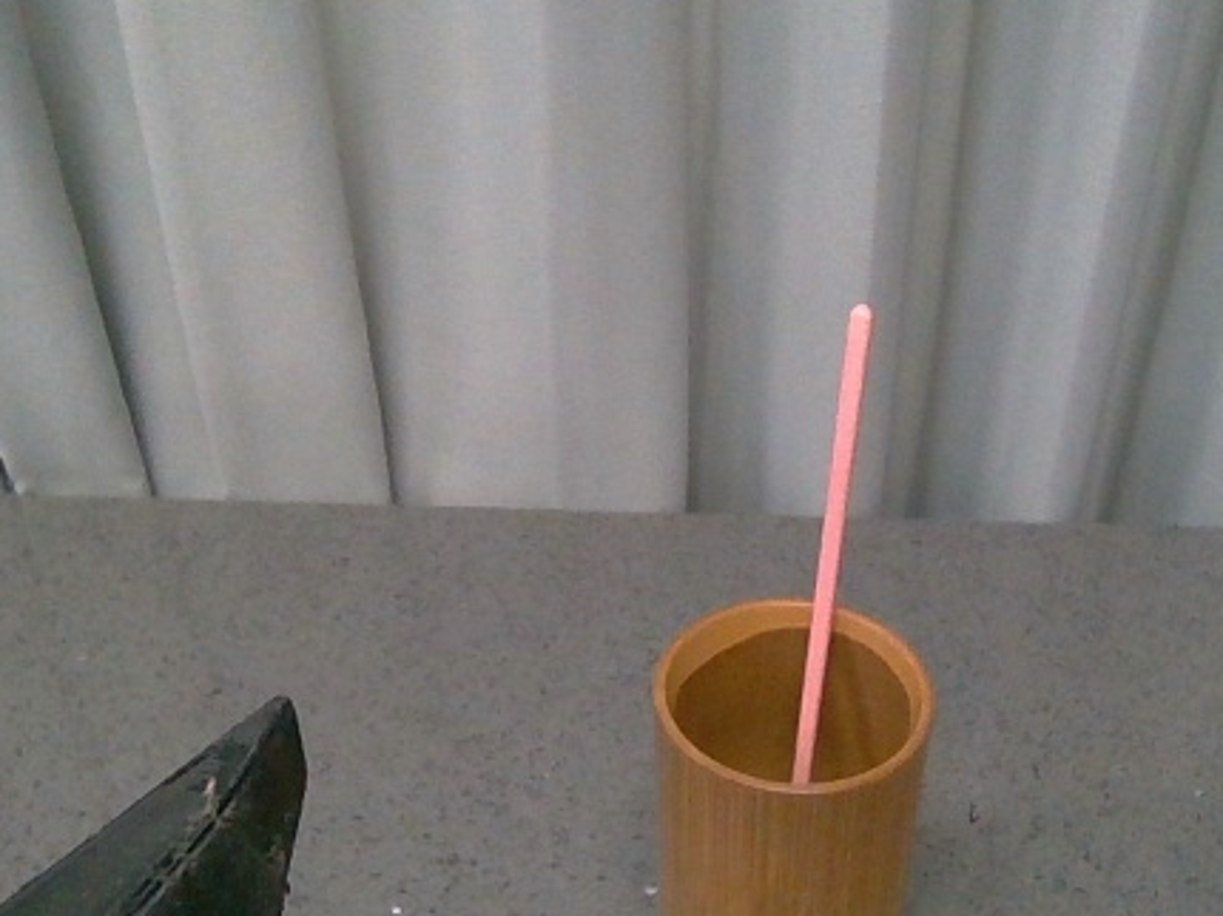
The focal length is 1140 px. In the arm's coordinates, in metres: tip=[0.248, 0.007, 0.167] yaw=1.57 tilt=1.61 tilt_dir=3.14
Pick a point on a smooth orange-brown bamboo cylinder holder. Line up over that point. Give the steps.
Smooth orange-brown bamboo cylinder holder: pixel (783, 880)
Where the gripper would land: below the picture
Error right in the picture ≈ 0.021 m
Error up in the picture ≈ 0.147 m
Picture right, in the arm's axes = (cos(yaw), sin(yaw)) = (cos(1.57), sin(1.57)) = (0.001, 1.000)
Picture up, in the arm's axes = (-sin(yaw), cos(yaw)) = (-1.000, 0.001)
Move = error right × picture right + error up × picture up = 0.021 × (0.001, 1.000) + 0.147 × (-1.000, 0.001) = (-0.147, 0.021) m
Goal = tip + move = (0.248, 0.007) + (-0.147, 0.021) = (0.101, 0.028) m
Length of the move = √((-0.147)² + 0.021²) = 0.148 m
Lined up to begin with (within 0.02 m)? 0.148 ≥ 0.02, so no
